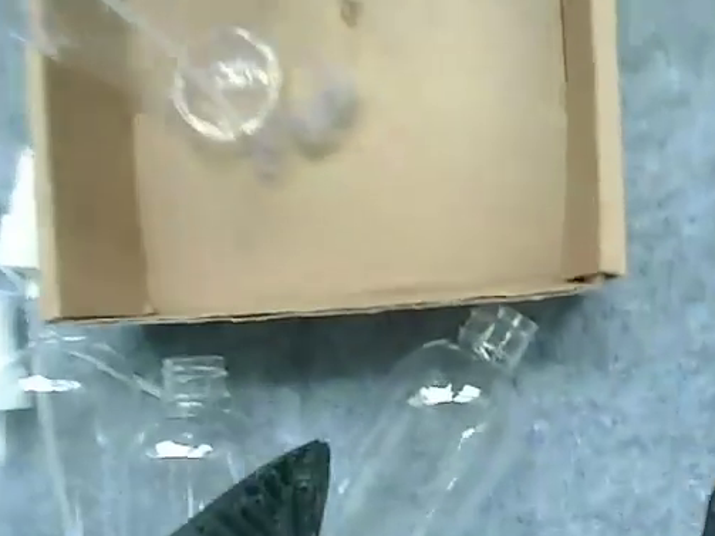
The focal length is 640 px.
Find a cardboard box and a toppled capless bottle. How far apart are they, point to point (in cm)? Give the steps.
Cardboard box: pixel (398, 198), depth ≈ 19.7 cm
Toppled capless bottle: pixel (435, 413), depth ≈ 19.7 cm
Offset across the image ≈ 6.7 cm
Depth offset = 19.7 − 19.7 = 0.0 cm
Total distance = √(offset across the image² + depth offset²) = √(6.7² + 0.0²) = 6.7 cm
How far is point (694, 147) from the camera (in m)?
0.179
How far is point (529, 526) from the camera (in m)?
0.193
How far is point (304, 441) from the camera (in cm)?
20.7
